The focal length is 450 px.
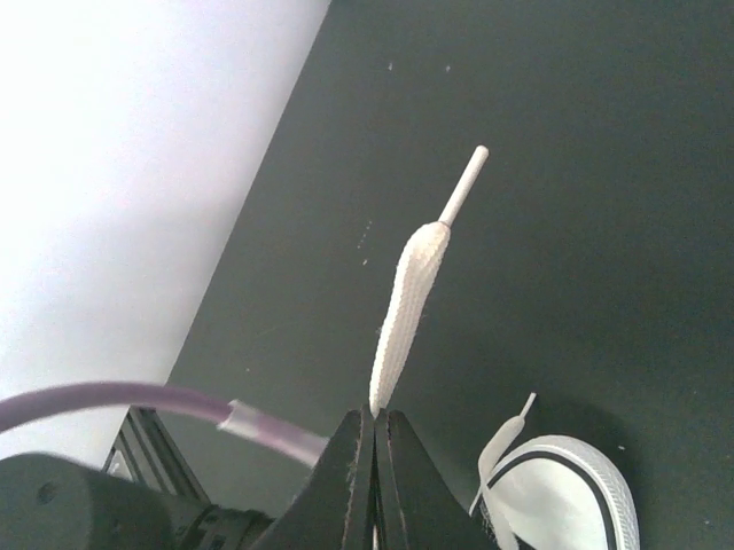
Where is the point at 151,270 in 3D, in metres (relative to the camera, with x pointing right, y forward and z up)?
(-0.307, 0.652, 0.008)

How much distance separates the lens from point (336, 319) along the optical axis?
0.441 m

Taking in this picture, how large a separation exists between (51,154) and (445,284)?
499 mm

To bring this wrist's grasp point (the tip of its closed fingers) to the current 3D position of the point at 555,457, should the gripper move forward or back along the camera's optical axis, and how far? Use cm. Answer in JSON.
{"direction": "forward", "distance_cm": 14.2}

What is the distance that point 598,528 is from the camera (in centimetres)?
21.7

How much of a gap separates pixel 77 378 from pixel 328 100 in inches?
20.53

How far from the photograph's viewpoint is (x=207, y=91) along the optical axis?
2.056 feet

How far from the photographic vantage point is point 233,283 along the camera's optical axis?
59.4 centimetres

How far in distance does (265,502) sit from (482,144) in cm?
39.1

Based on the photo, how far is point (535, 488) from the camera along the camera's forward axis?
0.240m

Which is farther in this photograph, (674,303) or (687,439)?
(674,303)

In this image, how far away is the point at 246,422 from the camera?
15.3cm

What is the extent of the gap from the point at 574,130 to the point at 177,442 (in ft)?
1.869

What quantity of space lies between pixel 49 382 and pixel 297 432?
61.3 centimetres

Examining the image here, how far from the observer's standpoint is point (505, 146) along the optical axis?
0.364 metres

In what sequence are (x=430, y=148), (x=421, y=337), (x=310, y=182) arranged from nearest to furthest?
1. (x=421, y=337)
2. (x=430, y=148)
3. (x=310, y=182)

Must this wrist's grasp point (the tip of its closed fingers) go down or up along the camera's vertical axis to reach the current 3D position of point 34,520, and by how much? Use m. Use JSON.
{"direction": "down", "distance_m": 0.042}

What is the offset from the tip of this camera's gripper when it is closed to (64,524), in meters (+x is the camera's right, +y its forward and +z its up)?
(-0.094, 0.041, -0.043)

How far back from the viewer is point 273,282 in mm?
532

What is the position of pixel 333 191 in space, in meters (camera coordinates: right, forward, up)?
(-0.033, 0.501, 0.094)

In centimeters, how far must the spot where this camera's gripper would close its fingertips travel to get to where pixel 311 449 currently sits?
7.4

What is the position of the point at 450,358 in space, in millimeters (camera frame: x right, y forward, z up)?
(67, 344, -63)

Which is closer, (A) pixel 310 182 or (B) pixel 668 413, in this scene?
(B) pixel 668 413

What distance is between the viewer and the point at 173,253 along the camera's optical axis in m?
0.664

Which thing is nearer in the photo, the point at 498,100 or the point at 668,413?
the point at 668,413

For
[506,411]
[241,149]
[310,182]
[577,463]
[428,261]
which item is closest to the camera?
[428,261]

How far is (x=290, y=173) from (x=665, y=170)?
413 millimetres
